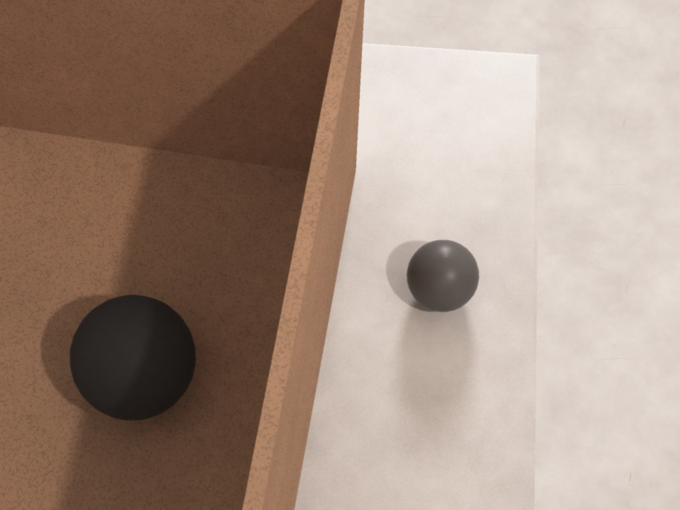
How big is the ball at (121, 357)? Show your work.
Physical size: about 5.5 cm
Endpoints: (70, 357), (195, 357)
Size in the image = 195 - 70 = 125 px
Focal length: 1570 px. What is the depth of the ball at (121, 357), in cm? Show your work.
Depth = focal length * physical size / size in the image = 1570 * 5.5 / 125 = 69.1 cm
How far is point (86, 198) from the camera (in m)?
0.778
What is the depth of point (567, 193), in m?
1.565
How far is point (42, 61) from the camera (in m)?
0.735
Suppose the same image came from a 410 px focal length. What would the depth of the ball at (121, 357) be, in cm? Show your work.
Depth = focal length * physical size / size in the image = 410 * 5.5 / 125 = 18.0 cm
